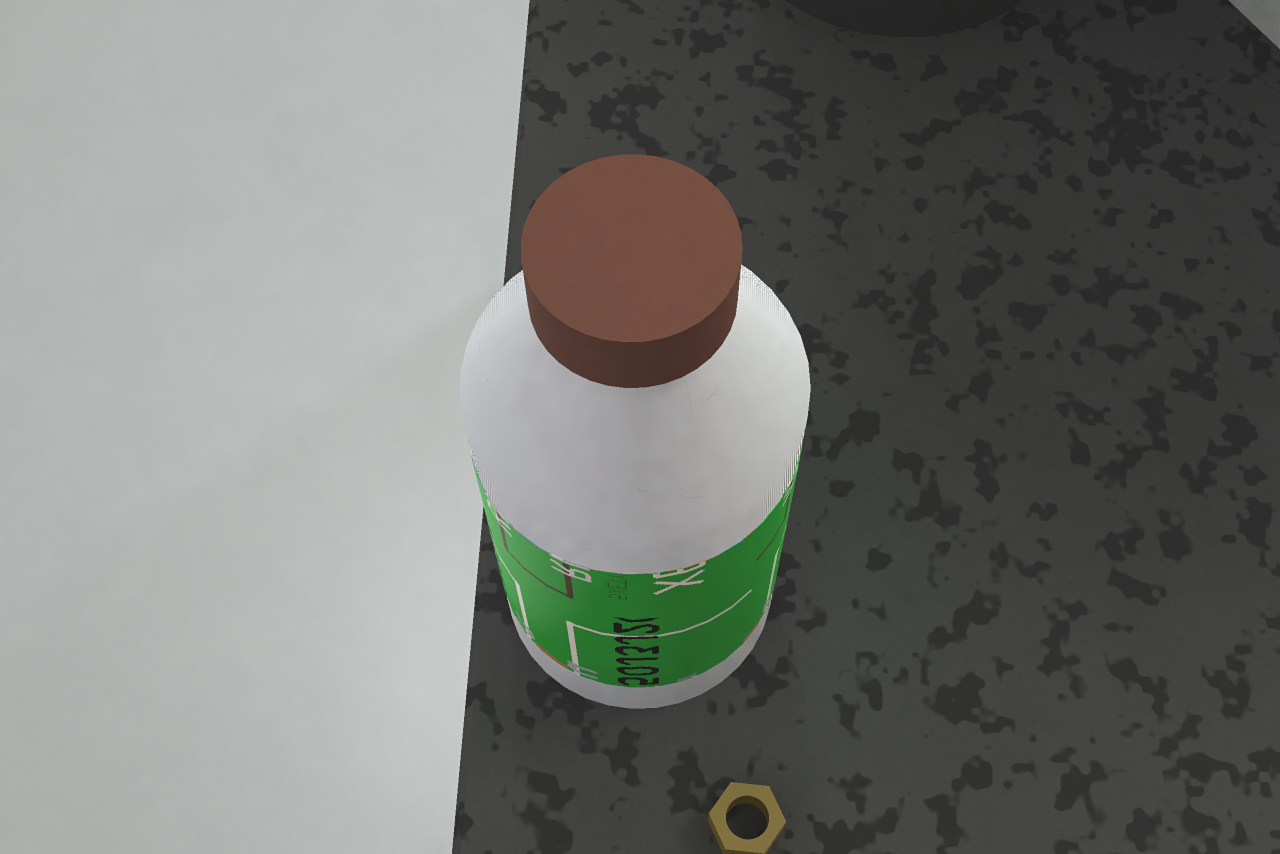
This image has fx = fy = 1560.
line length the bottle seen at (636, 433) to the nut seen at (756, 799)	10.8 cm.
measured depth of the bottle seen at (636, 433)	22.2 cm.
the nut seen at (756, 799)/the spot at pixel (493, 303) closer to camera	The spot at pixel (493, 303).
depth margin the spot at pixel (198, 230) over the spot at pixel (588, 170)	111.6 cm.
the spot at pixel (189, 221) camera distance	133.5 cm.
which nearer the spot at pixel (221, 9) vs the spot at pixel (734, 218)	The spot at pixel (734, 218).
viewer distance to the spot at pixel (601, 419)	22.1 cm.
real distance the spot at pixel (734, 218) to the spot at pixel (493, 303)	5.2 cm.
